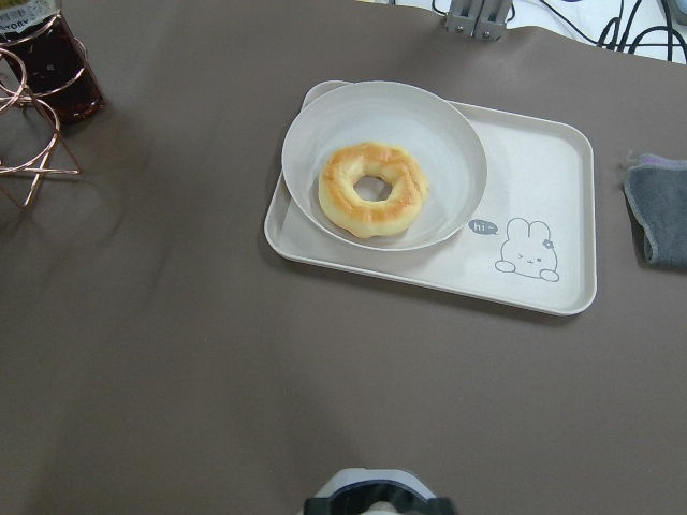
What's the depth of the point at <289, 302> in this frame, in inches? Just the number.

17.3

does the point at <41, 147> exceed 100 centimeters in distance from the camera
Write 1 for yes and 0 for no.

0

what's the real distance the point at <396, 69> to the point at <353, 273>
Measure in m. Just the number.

0.264

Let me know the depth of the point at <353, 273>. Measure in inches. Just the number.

17.9

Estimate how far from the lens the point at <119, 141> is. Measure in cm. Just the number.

50.8

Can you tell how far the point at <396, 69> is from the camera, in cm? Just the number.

57.1

